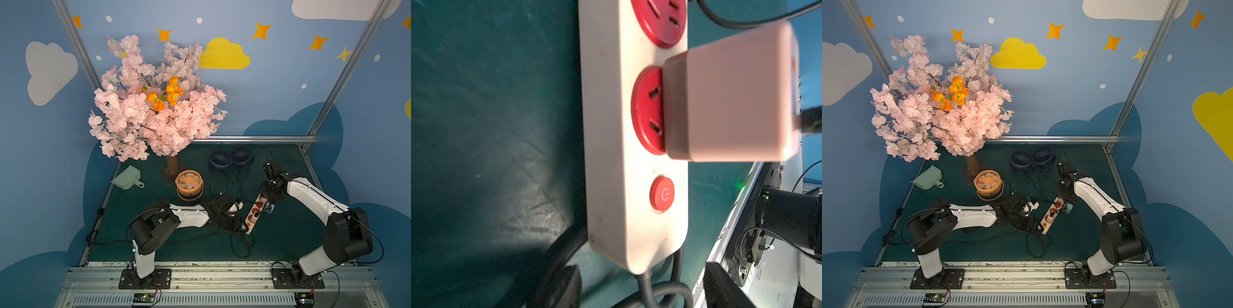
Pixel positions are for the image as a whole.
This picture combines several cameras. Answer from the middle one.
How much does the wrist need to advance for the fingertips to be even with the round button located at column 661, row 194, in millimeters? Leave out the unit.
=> 12
